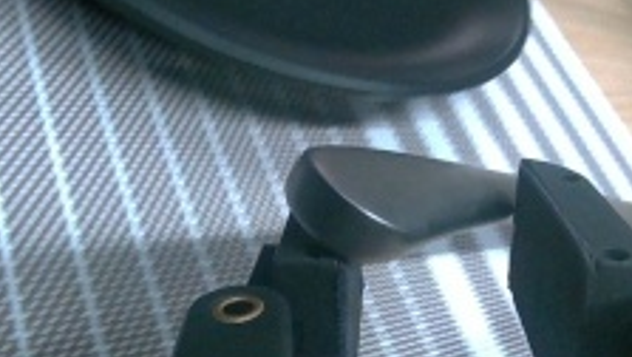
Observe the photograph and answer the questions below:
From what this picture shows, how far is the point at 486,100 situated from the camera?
9.20 inches

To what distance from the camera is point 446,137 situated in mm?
209

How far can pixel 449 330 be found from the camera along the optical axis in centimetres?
16.1

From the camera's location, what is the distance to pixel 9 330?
118 millimetres

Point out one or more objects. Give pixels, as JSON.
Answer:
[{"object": "utensil handle", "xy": [406, 199]}]

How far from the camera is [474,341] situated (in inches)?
6.40

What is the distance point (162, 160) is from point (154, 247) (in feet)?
0.081

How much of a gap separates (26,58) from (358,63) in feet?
0.273

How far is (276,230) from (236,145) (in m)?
0.027

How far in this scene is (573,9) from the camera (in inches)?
12.83

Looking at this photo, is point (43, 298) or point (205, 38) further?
point (205, 38)

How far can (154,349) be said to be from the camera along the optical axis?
0.127 metres

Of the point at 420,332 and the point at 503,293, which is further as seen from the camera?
the point at 503,293

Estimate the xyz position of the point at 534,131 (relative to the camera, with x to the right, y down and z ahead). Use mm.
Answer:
(87, -19, 237)

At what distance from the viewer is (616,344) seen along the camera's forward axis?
0.074 meters

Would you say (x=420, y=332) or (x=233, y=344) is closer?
(x=233, y=344)

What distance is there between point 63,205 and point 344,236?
0.077m

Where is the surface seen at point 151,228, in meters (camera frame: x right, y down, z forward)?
(-0.036, 0.011, 0.142)
